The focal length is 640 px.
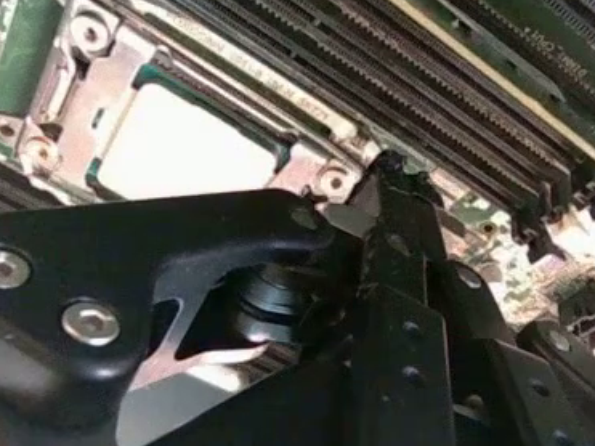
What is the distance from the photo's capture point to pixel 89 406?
0.070m

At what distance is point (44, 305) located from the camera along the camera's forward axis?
72 mm

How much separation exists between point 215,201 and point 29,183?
0.386ft

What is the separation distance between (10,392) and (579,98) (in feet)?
0.410

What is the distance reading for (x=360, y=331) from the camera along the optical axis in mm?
89

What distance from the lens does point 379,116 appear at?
0.154m

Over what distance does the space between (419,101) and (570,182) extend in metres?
0.042

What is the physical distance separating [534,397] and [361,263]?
0.040 m

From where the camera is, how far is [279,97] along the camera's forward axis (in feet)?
0.526

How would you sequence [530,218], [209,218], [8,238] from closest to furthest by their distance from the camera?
1. [8,238]
2. [209,218]
3. [530,218]

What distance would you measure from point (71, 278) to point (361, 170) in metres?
0.100

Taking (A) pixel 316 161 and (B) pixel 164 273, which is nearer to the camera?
(B) pixel 164 273

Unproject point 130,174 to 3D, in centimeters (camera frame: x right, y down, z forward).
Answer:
(-4.5, -1.3, 17.8)

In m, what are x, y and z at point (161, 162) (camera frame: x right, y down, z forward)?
(-0.036, -0.016, 0.173)

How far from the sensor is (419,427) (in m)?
0.072

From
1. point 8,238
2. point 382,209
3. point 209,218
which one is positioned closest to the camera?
point 8,238

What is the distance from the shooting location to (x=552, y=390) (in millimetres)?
87

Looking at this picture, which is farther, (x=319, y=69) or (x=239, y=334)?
(x=319, y=69)

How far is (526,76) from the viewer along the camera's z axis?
0.119 m

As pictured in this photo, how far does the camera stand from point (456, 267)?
123mm

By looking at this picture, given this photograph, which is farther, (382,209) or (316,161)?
(316,161)

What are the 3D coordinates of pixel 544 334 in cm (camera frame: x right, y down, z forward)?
(4.5, 2.0, 11.1)

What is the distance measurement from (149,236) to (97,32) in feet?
0.268
